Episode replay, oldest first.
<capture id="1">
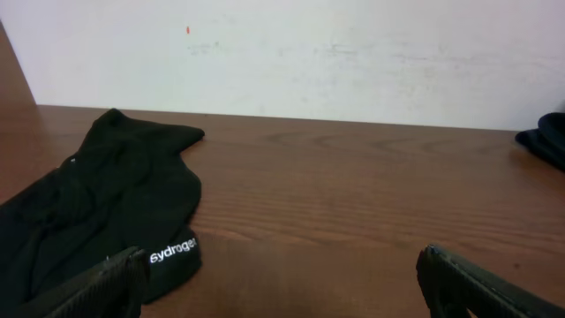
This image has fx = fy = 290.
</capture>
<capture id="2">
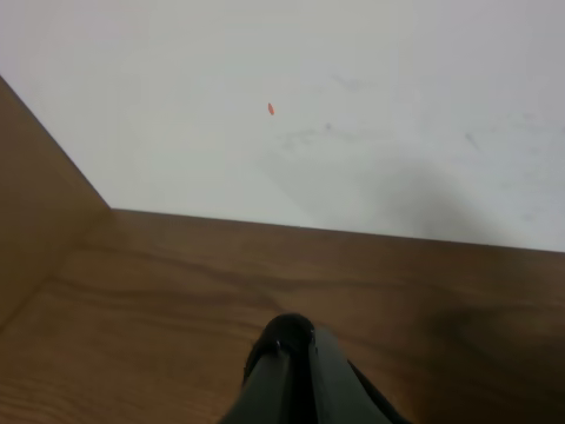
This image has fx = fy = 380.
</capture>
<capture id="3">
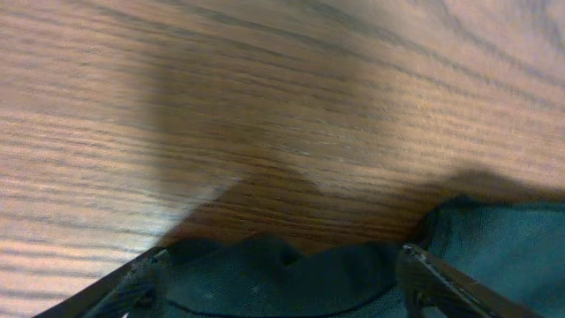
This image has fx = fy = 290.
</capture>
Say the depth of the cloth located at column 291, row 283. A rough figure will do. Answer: 14 centimetres
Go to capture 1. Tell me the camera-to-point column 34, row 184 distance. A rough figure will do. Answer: 35 centimetres
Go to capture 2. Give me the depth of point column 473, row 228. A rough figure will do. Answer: 38 centimetres
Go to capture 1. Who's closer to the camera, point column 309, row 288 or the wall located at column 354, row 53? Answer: Point column 309, row 288
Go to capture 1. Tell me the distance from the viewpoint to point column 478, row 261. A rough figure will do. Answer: 31 centimetres
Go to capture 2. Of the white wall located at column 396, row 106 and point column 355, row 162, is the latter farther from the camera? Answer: Yes
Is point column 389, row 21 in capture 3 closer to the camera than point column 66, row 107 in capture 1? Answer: Yes
